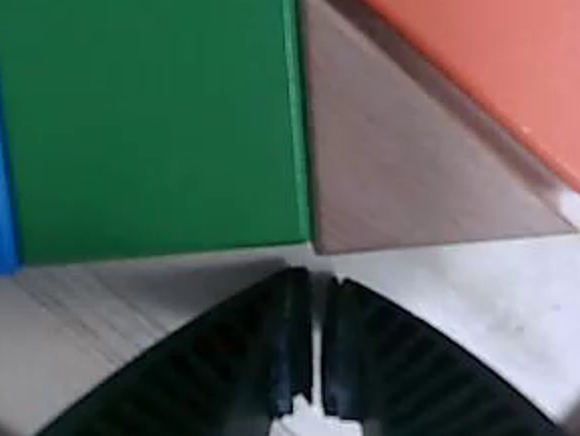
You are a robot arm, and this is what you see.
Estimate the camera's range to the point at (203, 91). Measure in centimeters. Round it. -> 11 cm
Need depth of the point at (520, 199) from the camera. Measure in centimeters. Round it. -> 11 cm
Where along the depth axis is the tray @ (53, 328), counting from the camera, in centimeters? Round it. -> 13 cm
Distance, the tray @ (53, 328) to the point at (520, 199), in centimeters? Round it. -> 6 cm
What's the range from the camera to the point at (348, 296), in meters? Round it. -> 0.12 m
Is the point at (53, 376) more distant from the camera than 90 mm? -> yep
